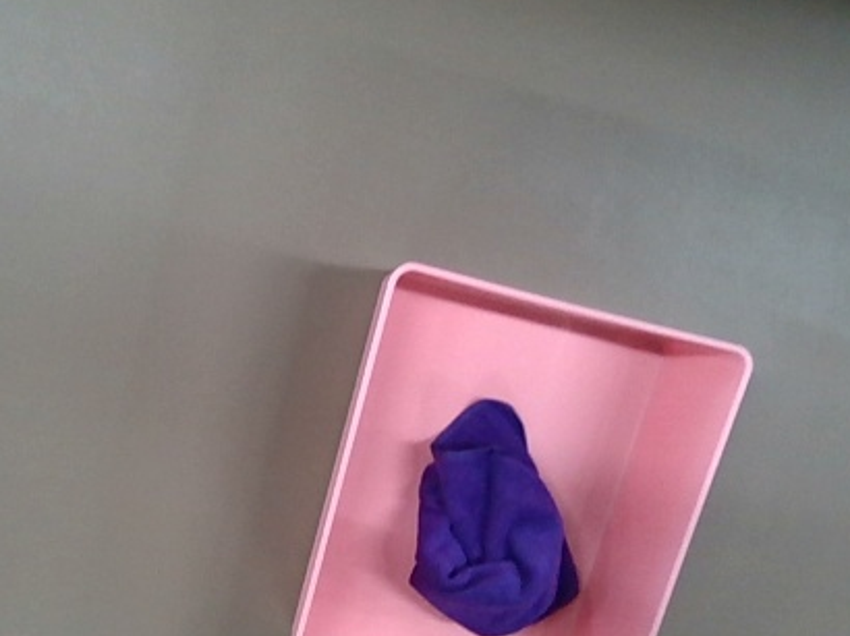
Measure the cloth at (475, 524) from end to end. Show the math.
True size ≈ 15.3 cm
Endpoints: (438, 437), (520, 630)
Size in the image = √((520 - 438)² + (630 - 437)²) = 210 px
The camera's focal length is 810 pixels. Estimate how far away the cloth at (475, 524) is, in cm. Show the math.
Distance = focal length · true size / size in the image = 810 · 15.3 / 210 = 59.0 cm
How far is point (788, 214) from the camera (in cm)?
59.3
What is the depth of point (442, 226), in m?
0.58
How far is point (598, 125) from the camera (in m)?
0.57
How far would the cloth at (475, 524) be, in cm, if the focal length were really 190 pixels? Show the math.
Distance = focal length · true size / size in the image = 190 · 15.3 / 210 = 13.8 cm
